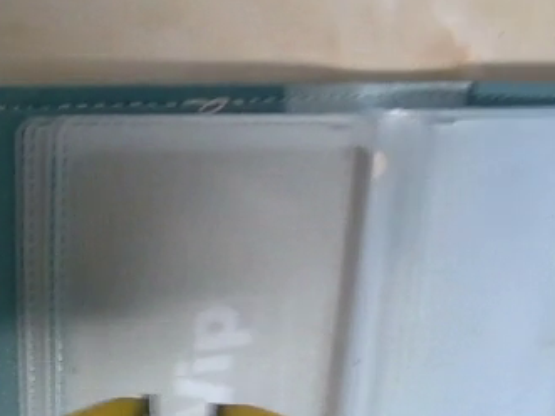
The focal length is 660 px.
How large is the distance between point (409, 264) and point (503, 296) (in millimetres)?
28

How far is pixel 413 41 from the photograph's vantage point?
13.4 cm

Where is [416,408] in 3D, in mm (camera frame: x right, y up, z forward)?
(30, -44, 150)

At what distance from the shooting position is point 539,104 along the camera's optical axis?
0.145 metres

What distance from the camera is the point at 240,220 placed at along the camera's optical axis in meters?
0.116

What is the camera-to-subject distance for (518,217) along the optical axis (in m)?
0.148

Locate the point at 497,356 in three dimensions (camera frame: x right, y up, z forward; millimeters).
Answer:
(48, -33, 156)

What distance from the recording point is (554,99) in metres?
0.148

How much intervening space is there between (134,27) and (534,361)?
11.8 cm

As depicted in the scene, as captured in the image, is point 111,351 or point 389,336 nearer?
point 111,351

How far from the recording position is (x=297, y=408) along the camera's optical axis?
134 mm

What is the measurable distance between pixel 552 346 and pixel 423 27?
8.1cm

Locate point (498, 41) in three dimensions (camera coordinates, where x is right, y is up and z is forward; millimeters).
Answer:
(45, 35, 144)

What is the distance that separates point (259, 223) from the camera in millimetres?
117

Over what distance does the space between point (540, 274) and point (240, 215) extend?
0.251 ft

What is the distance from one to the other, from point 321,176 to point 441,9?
0.044 meters

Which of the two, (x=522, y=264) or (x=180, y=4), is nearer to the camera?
(x=180, y=4)

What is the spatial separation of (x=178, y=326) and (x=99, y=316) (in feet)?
0.047

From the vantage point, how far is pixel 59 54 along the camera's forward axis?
0.102 m

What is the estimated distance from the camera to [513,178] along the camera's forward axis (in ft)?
0.475

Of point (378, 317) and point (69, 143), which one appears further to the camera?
point (378, 317)

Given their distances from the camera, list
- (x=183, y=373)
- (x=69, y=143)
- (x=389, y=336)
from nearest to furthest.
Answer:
(x=69, y=143), (x=183, y=373), (x=389, y=336)

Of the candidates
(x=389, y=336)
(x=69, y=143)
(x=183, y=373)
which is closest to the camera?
(x=69, y=143)
